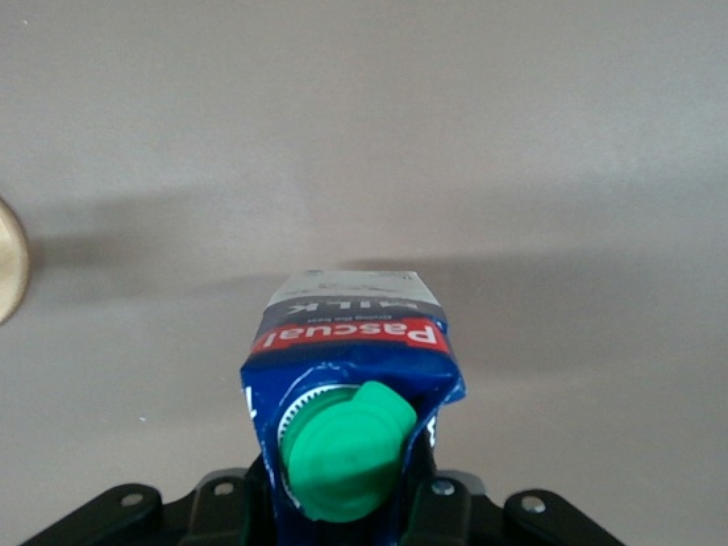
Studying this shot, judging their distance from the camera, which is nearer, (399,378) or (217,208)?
(399,378)

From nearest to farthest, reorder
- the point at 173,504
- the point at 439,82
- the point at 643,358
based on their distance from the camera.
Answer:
1. the point at 173,504
2. the point at 439,82
3. the point at 643,358

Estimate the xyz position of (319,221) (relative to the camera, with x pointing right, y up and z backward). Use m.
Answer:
(-0.032, 0.037, -0.374)

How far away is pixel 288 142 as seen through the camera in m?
0.366

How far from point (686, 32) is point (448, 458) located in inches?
14.21

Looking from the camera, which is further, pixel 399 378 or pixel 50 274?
pixel 50 274

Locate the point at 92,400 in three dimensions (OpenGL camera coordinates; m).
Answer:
(-0.207, -0.098, -0.394)

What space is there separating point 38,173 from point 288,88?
0.189 metres

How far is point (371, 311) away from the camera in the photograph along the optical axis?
15.8 centimetres

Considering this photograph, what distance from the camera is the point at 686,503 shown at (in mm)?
403

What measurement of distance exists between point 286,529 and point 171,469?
1.056 ft

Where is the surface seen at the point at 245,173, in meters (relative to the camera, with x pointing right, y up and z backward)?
(-0.085, 0.072, -0.369)

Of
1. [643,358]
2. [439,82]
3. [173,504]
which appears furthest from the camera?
[643,358]

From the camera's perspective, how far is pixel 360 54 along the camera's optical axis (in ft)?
1.172

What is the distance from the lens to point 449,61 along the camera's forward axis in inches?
14.06

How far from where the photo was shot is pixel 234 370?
1.280ft

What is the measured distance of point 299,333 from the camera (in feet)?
0.456

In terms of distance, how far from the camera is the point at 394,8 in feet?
1.157

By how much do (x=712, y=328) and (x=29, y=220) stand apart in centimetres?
51.8

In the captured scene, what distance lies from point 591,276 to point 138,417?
1.187 feet

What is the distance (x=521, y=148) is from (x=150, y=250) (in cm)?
28.0

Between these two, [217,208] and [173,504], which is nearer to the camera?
[173,504]

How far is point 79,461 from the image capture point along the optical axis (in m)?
0.401
